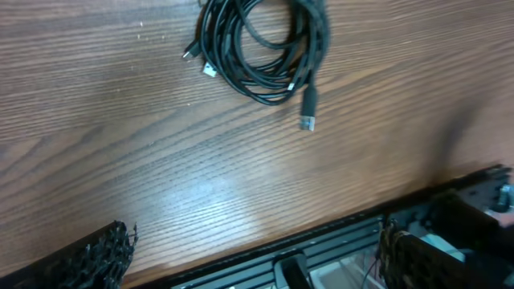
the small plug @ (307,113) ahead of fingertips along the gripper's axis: 6.3in.
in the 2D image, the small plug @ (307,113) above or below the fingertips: Above.
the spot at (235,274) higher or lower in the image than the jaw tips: Lower.
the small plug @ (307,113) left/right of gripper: Right.
